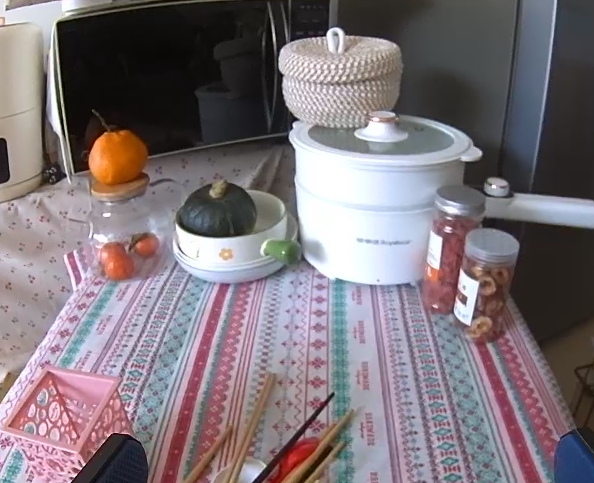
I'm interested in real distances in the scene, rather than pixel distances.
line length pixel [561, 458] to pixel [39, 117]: 86.7 centimetres.
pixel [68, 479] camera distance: 30.1 centimetres.
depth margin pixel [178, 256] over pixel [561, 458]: 54.9 centimetres.
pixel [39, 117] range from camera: 73.3 centimetres.
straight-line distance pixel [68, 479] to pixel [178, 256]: 37.3 centimetres.
